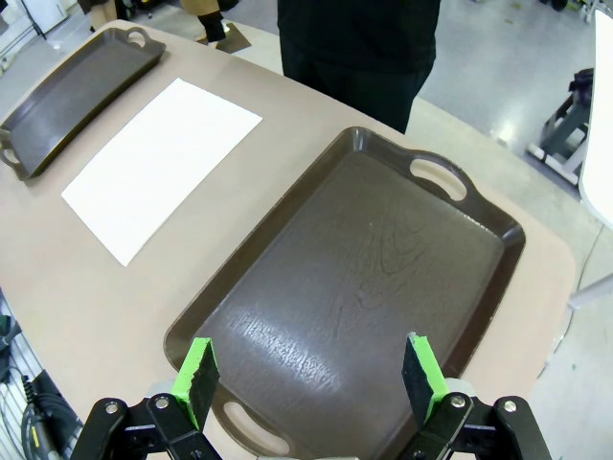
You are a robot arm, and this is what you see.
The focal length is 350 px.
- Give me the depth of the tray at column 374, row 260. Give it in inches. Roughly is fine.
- 16 inches
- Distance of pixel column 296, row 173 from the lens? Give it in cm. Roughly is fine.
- 45 centimeters
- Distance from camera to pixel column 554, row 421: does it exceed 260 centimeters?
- no
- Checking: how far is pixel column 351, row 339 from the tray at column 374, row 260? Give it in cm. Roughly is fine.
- 10 centimeters
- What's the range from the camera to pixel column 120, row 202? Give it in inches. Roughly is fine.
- 18 inches
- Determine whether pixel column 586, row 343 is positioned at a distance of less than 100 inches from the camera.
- yes
